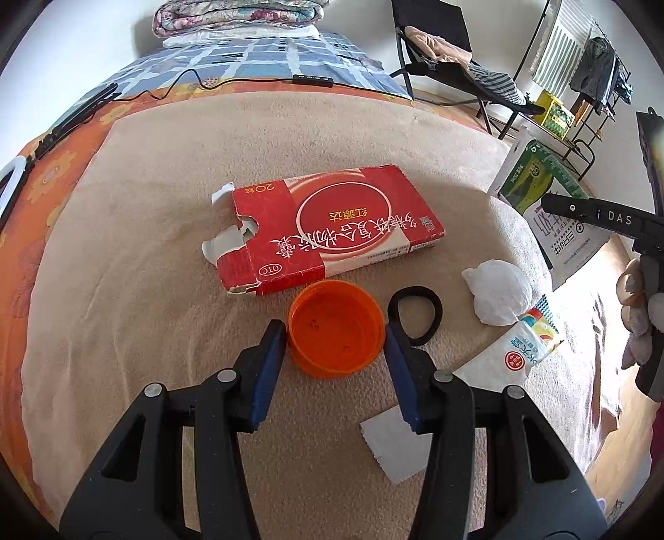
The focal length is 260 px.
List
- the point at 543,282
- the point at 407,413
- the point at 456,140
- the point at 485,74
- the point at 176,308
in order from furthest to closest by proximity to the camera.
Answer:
the point at 485,74 → the point at 456,140 → the point at 543,282 → the point at 176,308 → the point at 407,413

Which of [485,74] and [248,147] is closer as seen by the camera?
[248,147]

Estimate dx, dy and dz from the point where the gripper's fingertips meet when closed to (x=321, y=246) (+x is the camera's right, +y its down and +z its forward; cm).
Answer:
(-0.6, -4.4, 0.9)

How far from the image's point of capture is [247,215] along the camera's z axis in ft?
0.464

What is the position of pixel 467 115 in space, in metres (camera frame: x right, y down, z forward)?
(0.918, -1.004, 1.364)

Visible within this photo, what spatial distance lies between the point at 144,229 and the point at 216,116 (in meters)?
0.158

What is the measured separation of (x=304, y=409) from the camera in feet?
0.364

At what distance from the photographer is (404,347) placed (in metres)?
0.093

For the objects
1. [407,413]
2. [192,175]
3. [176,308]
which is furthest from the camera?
[192,175]

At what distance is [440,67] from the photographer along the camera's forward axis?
64.2 cm

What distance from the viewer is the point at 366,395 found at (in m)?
0.120

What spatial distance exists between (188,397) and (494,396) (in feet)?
0.334

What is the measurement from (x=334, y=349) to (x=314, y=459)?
2.34 inches

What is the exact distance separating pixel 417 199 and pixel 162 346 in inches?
7.63

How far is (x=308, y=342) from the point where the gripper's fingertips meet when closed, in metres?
0.023

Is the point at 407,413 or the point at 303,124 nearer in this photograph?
the point at 407,413

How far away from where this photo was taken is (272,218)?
0.143 metres

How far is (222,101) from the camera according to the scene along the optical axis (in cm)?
24.4

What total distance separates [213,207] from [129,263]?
7.3 cm

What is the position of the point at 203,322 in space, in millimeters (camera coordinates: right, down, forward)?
(-70, 33, 123)

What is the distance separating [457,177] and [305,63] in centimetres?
50.1

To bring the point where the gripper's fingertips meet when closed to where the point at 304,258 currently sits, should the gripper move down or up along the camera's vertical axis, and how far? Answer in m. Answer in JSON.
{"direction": "up", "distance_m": 0.037}

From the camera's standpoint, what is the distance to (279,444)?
0.099 m

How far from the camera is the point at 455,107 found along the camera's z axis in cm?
138.8

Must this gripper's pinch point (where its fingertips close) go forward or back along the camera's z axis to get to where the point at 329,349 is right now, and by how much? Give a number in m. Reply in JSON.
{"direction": "back", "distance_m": 0.021}

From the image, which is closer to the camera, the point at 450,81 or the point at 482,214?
the point at 482,214

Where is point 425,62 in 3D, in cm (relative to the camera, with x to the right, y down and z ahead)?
(35.1, -75.6, 70.3)
